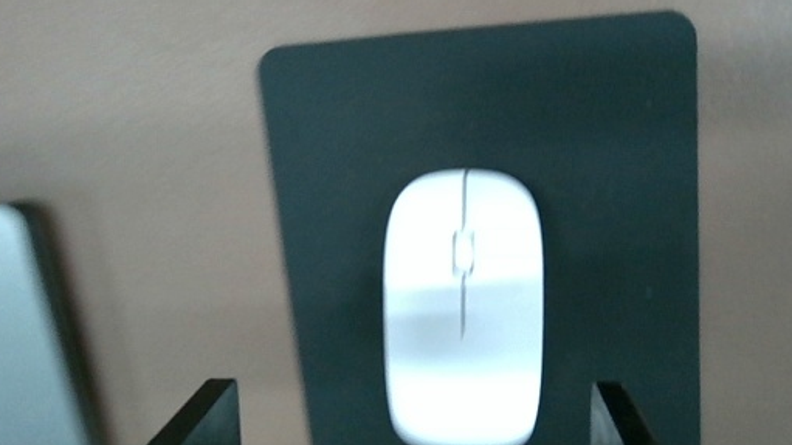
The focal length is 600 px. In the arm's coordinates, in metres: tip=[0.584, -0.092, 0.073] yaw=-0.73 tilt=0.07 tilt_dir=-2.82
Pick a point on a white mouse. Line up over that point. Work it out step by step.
White mouse: pixel (462, 307)
Spot straight below the gripper: (428, 341)
Offset right in the picture ≈ 0.013 m
Offset up in the picture ≈ 0.013 m
Picture right, in the arm's axes = (cos(yaw), sin(yaw)) = (cos(-0.73), sin(-0.73)) = (0.745, -0.667)
Picture up, in the arm's axes = (-sin(yaw), cos(yaw)) = (0.667, 0.745)
Move = offset right × picture right + offset up × picture up = 0.013 × (0.745, -0.667) + 0.013 × (0.667, 0.745) = (0.018, 0.001) m
Target = tip + move = (0.584, -0.092) + (0.018, 0.001) = (0.602, -0.091) m
Length of the move = √(0.018² + 0.001²) = 0.018 m
Already lined up (within 0.02 m)? 0.018 < 0.02, so yes
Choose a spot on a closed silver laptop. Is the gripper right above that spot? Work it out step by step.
Closed silver laptop: pixel (6, 335)
Spot straight below the gripper: (428, 341)
Offset right in the picture ≈ -0.171 m
Offset up in the picture ≈ -0.005 m
Picture right, in the arm's axes = (cos(yaw), sin(yaw)) = (cos(-0.73), sin(-0.73)) = (0.745, -0.667)
Picture up, in the arm's axes = (-sin(yaw), cos(yaw)) = (0.667, 0.745)
Move = offset right × picture right + offset up × picture up = -0.171 × (0.745, -0.667) + (-0.005) × (0.667, 0.745) = (-0.131, 0.110) m
Target = tip + move = (0.584, -0.092) + (-0.131, 0.110) = (0.453, 0.018) m
Length of the move = √((-0.131)² + 0.110²) = 0.171 m
Lined up (within 0.02 m)? 0.171 ≥ 0.02, so no
